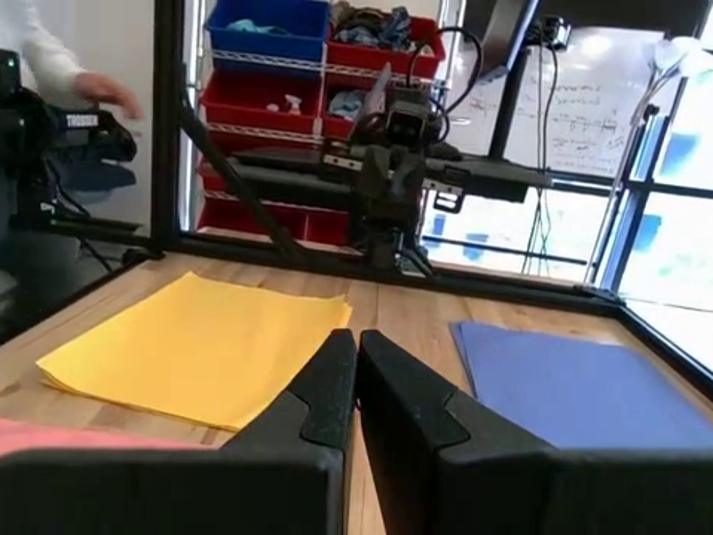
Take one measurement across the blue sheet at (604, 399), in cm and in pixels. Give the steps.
Physical size: about 22.8 cm
Edges: (469, 377), (702, 415)
Size in pixels = sqrt((702 - 469)^2 + (415 - 377)^2) = 236 px
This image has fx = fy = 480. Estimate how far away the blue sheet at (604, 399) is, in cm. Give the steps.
Distance from the camera = focal length * physical size / size in pixels = 480 * 22.8 / 236 = 46.4 cm
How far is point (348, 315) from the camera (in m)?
0.617
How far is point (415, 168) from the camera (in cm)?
55.8
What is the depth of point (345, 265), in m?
0.764
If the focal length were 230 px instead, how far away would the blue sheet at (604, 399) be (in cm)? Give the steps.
Distance from the camera = focal length * physical size / size in pixels = 230 * 22.8 / 236 = 22.2 cm
